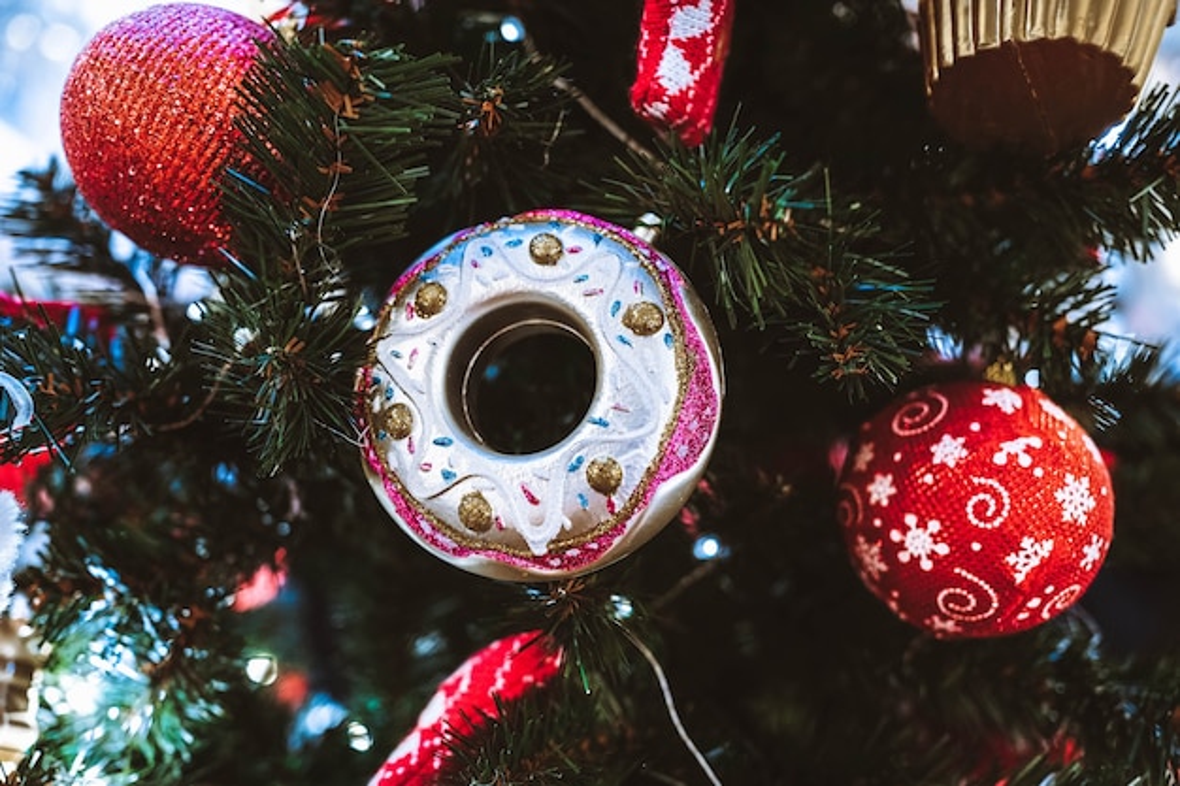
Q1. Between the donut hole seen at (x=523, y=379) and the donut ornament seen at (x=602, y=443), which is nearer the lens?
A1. The donut ornament.

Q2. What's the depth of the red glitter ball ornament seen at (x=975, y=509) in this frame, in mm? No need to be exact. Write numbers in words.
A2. Four hundred two millimetres.

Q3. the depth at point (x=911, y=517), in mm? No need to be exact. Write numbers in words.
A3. Four hundred eight millimetres.

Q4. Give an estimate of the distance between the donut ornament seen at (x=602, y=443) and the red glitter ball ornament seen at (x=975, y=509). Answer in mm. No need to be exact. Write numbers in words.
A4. One hundred four millimetres.

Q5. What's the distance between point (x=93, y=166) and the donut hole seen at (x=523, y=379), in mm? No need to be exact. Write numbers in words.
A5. One hundred forty-seven millimetres.

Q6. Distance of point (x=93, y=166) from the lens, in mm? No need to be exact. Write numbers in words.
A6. Three hundred eighty-four millimetres.

